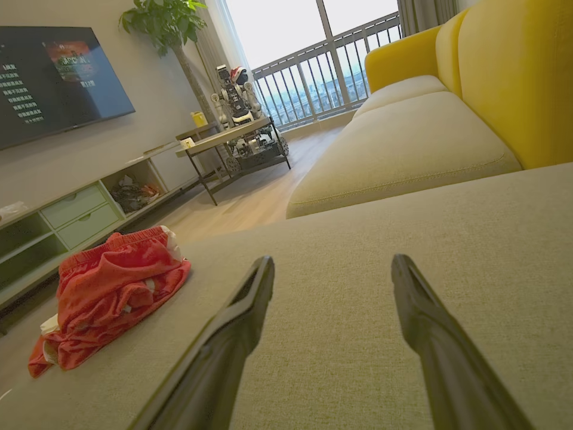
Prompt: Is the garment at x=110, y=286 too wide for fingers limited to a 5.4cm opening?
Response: Yes

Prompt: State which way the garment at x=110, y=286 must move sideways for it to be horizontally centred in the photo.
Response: Right

